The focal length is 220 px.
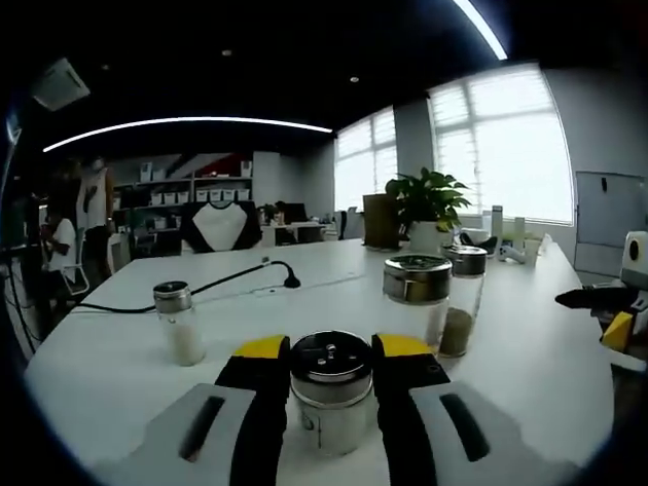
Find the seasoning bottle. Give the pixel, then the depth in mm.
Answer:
(331, 398), 86 mm

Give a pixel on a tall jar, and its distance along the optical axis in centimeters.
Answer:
(418,295), 13.5 centimeters

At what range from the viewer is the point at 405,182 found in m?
0.863

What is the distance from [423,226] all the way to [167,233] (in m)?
4.709

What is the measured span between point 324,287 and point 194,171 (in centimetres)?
478.1

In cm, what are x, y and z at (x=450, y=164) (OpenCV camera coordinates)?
(147.3, -92.1, 214.1)

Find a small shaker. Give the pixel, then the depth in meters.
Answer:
(180, 324), 0.177 meters

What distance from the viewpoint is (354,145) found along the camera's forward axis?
3608 mm

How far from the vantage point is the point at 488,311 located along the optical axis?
280 millimetres

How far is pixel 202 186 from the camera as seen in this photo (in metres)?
4.034

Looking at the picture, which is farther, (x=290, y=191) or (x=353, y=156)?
(x=290, y=191)

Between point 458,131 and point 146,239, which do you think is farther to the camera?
point 146,239

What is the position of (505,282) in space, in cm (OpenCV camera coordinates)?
(45.4, 10.0, 40.2)

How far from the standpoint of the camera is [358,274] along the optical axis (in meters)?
0.558

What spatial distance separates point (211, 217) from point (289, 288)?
863 millimetres

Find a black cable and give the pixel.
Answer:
(235, 275)

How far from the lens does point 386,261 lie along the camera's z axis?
161mm

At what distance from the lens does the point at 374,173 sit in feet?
10.757

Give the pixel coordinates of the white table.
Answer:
[511,358]

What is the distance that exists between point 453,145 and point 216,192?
4.378 meters

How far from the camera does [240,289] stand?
44.8 centimetres
